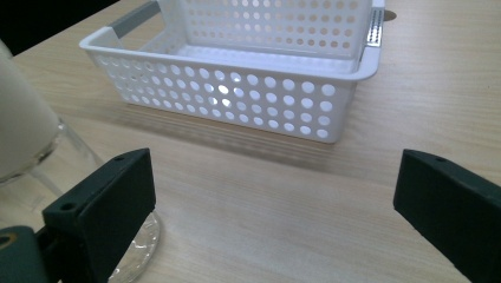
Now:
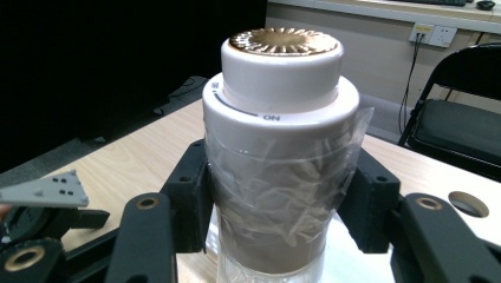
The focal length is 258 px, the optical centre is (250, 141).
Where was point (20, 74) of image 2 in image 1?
out of view
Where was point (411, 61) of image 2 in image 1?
out of view
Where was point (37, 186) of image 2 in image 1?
out of view
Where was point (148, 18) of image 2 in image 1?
out of view
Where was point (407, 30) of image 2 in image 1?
out of view
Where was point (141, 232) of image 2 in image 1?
on the gripper
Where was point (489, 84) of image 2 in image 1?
out of view
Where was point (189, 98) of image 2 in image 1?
hidden
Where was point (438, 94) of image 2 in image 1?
out of view
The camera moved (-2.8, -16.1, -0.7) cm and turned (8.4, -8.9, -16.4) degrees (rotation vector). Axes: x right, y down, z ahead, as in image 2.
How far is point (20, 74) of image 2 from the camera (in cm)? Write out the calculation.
Same point in image 1: out of view, so can't triangulate
Depth by eye: about 99.1 cm
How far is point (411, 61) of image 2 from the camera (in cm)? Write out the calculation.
Same point in image 1: out of view, so can't triangulate
Depth by eye: about 134.7 cm
